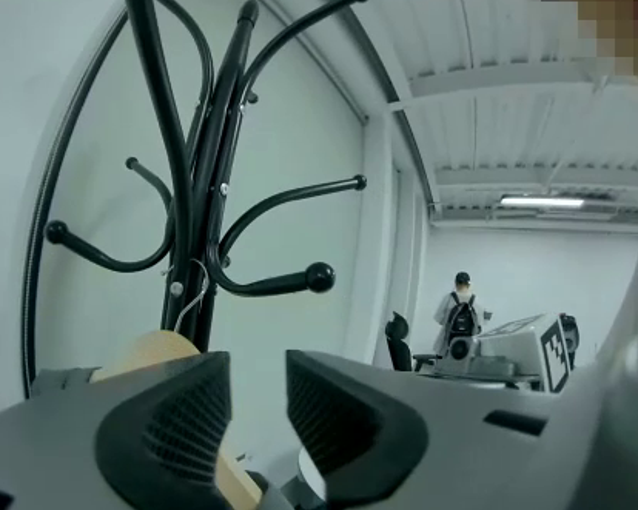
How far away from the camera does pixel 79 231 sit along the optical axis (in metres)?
0.320

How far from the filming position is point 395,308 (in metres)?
2.340

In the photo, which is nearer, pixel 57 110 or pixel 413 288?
pixel 57 110

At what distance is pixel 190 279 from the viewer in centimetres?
18.1

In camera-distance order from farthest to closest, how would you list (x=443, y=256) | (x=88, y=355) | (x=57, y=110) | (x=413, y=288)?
(x=443, y=256) > (x=413, y=288) > (x=88, y=355) > (x=57, y=110)

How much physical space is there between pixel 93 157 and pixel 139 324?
1.370 ft

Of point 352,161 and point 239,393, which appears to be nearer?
point 239,393

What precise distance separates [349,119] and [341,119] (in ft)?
0.459

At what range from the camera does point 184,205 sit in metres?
0.161

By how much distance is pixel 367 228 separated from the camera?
62.12 inches

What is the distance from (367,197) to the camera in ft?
5.248

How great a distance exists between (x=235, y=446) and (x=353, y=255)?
1.223 metres

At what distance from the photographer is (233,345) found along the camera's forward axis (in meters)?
0.719

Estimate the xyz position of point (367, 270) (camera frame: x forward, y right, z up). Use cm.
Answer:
(154.7, 31.6, -10.0)

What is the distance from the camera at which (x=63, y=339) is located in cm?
29.2

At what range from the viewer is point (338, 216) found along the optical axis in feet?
4.331

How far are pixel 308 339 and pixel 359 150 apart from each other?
4.217 ft

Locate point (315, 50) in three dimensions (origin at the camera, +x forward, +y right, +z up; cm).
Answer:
(103.0, 4.2, 110.7)

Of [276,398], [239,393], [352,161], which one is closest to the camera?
[239,393]

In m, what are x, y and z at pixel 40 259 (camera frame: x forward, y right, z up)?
(0.250, -0.532, -0.016)

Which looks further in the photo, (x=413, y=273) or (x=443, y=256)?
(x=443, y=256)

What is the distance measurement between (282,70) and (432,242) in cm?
401.3

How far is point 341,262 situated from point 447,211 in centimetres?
363.7
